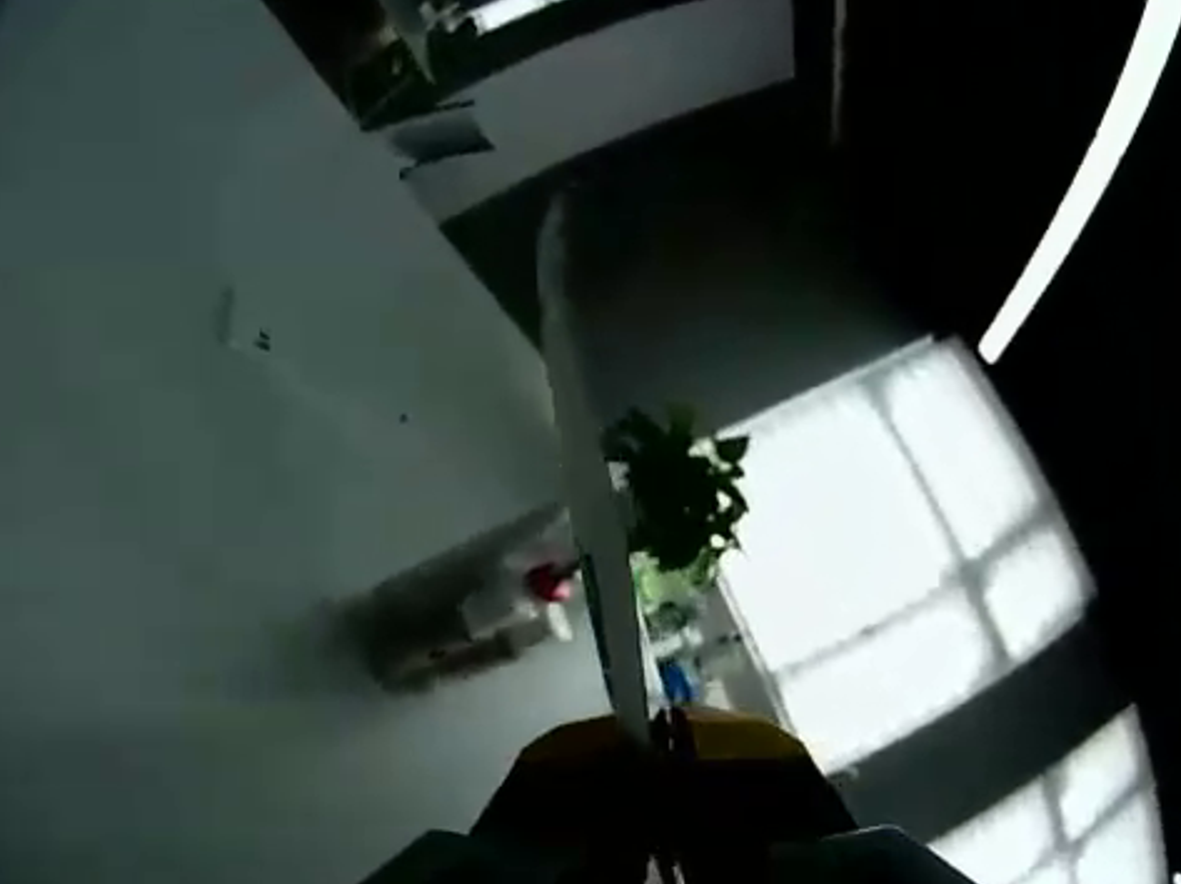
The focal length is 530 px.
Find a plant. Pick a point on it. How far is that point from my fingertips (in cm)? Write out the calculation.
Where the fingertips would meet: at (658, 671), depth ~ 12.4 cm
Plant: at (690, 505), depth ~ 109.4 cm
Ahead = object depth - fingertip depth = 109.4 - 12.4 = 97.0 cm
Right of the fingertips ~ 4.7 cm
Down from the fingertips ~ 3.0 cm
Distance = sqrt(ahead**2 + right**2 + down**2) = sqrt(97.0**2 + 4.7**2 + 3.0**2) = 97.2 cm
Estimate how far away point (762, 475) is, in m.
2.59
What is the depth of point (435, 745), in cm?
30.8
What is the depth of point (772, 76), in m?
2.46
